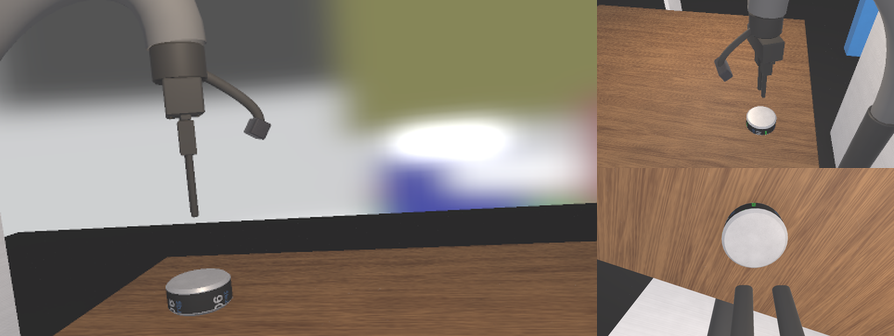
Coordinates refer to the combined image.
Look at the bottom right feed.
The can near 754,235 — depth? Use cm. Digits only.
19.5
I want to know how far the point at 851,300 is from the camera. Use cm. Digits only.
30.1
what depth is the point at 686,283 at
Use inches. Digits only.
11.2
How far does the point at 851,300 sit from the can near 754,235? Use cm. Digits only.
24.4
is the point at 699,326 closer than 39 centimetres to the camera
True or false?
False
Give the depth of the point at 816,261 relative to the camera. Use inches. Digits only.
10.1
